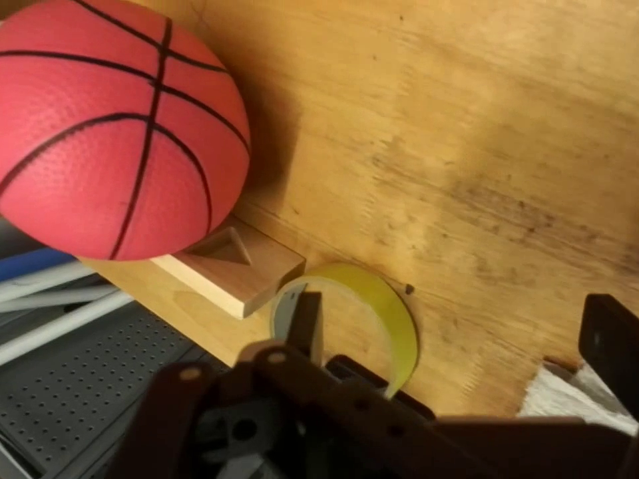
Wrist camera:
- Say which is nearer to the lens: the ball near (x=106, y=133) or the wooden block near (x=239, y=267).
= ball
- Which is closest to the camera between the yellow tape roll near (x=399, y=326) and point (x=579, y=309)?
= point (x=579, y=309)
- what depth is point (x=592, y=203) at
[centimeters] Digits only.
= 18.1
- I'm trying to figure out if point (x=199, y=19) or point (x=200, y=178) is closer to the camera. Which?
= point (x=200, y=178)
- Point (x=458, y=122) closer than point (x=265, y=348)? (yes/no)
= No
